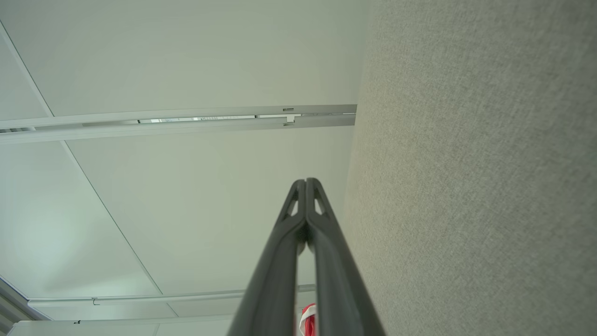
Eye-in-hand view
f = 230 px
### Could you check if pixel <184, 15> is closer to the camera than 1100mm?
Yes.

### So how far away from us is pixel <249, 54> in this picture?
~656mm.

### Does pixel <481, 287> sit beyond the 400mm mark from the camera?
No.

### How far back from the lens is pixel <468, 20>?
~155mm.

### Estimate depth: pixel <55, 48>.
~595mm.

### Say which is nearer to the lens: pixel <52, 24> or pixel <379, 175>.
Pixel <379, 175>.

